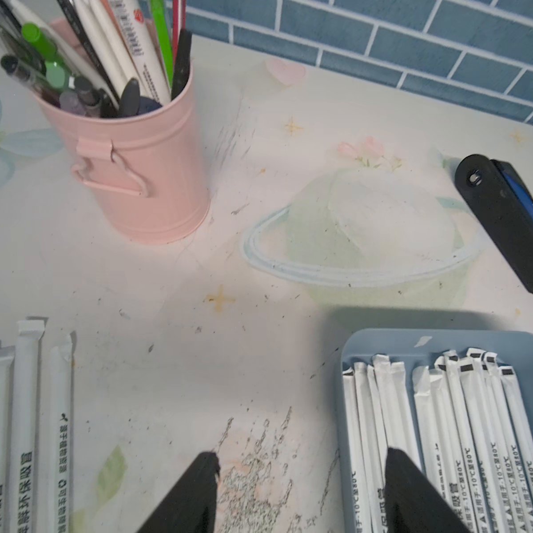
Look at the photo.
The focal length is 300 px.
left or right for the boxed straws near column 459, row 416 right
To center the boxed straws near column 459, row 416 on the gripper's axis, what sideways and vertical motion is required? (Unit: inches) right by 5.1 / down by 4.3
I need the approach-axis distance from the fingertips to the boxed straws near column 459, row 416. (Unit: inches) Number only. 4.3
